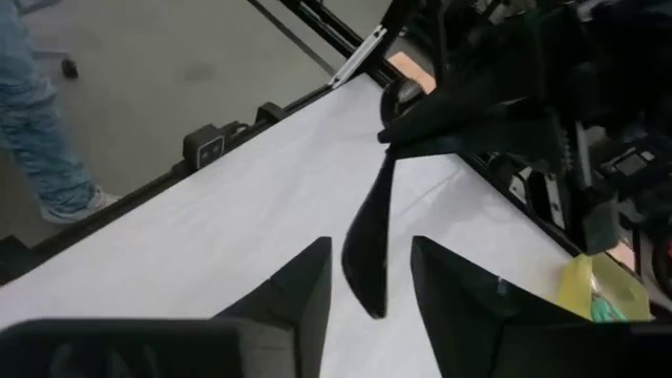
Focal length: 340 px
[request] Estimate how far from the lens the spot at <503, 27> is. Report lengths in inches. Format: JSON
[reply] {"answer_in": 6}
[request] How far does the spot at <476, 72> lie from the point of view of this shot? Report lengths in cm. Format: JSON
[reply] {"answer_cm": 16}
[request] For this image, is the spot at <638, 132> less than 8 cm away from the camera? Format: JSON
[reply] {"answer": false}
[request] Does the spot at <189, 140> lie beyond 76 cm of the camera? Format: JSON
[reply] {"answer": false}
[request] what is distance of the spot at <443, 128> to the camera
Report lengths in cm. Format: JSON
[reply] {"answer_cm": 17}
